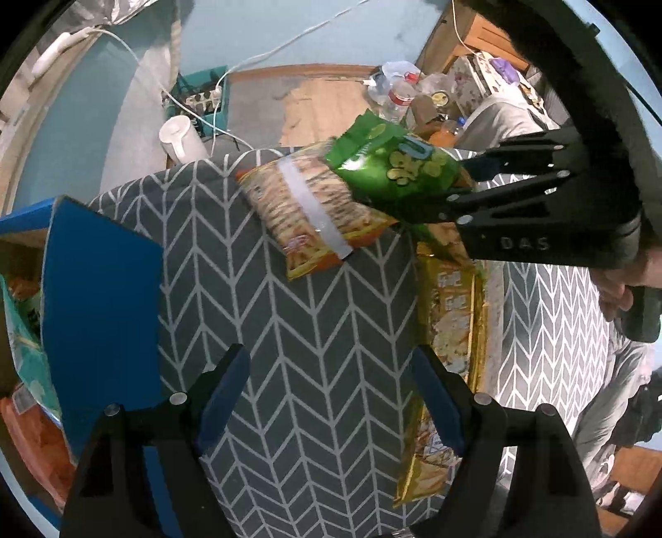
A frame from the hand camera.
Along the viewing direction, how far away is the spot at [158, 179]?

Roughly 16.8cm.

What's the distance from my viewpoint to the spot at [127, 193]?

Roughly 16.3cm.

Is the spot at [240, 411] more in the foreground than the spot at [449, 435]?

No.

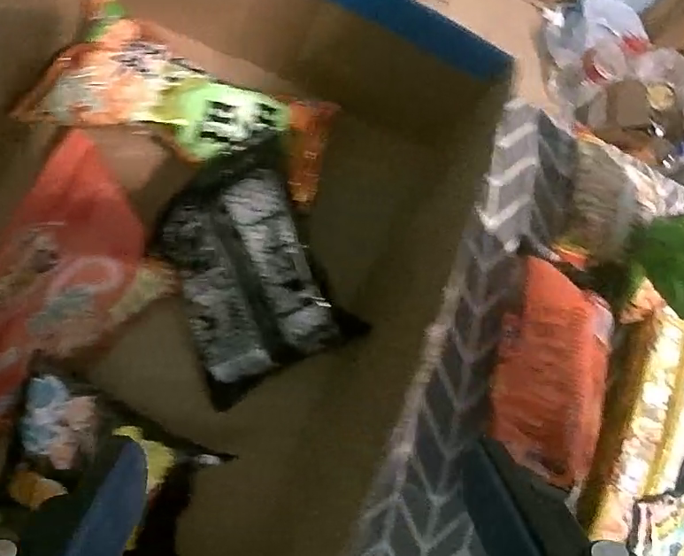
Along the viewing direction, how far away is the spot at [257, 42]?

Roughly 28.4cm.

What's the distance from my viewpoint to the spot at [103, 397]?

Roughly 22.6cm.

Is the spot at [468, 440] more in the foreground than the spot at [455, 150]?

No.

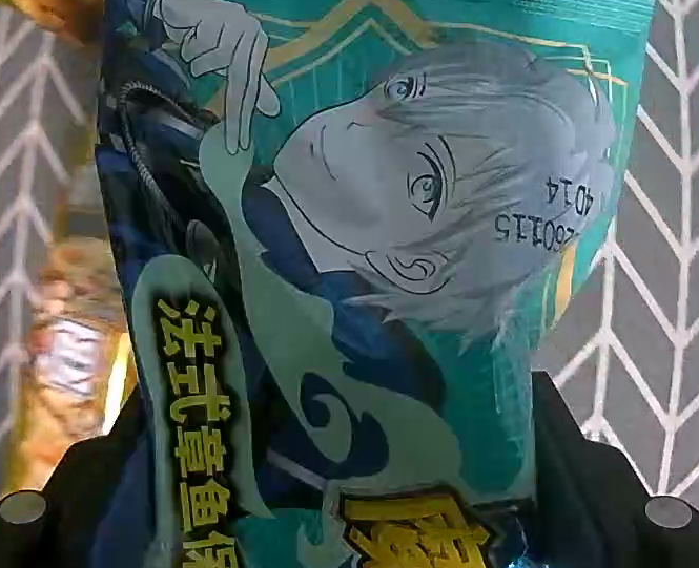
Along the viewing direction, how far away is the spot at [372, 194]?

Roughly 8.4cm.

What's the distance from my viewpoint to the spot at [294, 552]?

Roughly 9.0cm.

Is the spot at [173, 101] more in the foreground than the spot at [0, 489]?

Yes.

